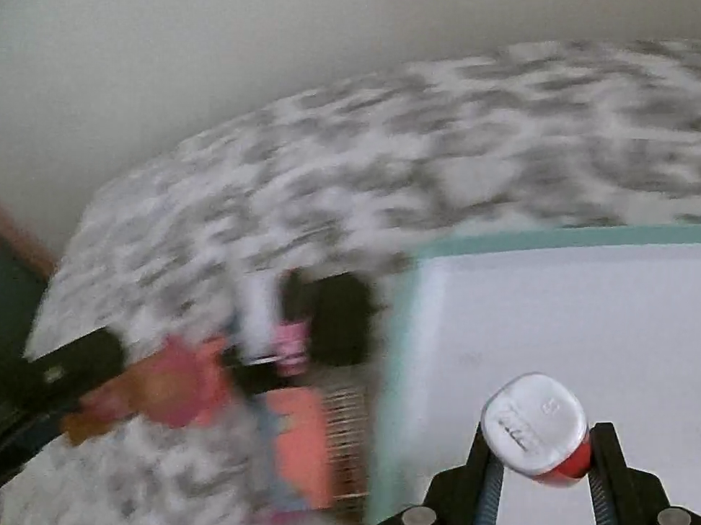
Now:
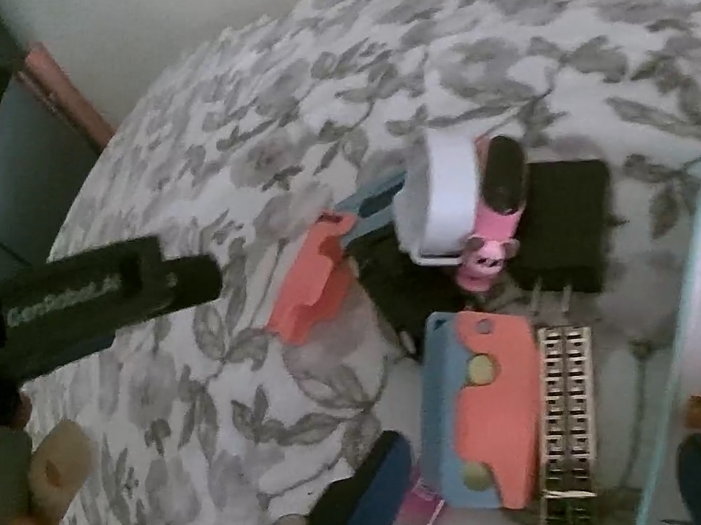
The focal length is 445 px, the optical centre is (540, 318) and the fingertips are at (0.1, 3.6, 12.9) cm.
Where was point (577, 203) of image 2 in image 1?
[345, 304]
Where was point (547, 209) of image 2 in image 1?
[325, 313]
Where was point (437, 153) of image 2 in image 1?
[251, 287]
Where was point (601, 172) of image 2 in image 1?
[356, 280]
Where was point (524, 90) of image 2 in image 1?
[327, 216]
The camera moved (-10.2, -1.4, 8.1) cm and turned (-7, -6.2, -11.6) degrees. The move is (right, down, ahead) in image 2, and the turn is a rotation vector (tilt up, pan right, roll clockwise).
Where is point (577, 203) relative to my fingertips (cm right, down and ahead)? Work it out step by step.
In image 1: (345, 304)
Lens distortion: too large to triangulate
Depth by eye: about 17.5 cm
Right of the camera = (x - centre x) * depth / focal length = (577 - 540) * 17.5 / 445 = 1.5 cm
Down from the camera = (y - centre y) * depth / focal length = (203 - 318) * 17.5 / 445 = -4.5 cm
From the fingertips = (right, down, depth) - fingertips = (1.5, -4.5, 17.5) - (0.1, 3.6, 12.9) = (1.4, -8.1, 4.6) cm
Between the fingers? no
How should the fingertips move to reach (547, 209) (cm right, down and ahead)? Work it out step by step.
In image 1: (325, 313)
Lens distortion: too large to triangulate
Depth by eye: about 17.6 cm
Right of the camera = (x - centre x) * depth / focal length = (547 - 540) * 17.6 / 445 = 0.3 cm
Down from the camera = (y - centre y) * depth / focal length = (209 - 318) * 17.6 / 445 = -4.3 cm
From the fingertips = (right, down, depth) - fingertips = (0.3, -4.3, 17.6) - (0.1, 3.6, 12.9) = (0.2, -7.9, 4.7) cm
Between the fingers? no
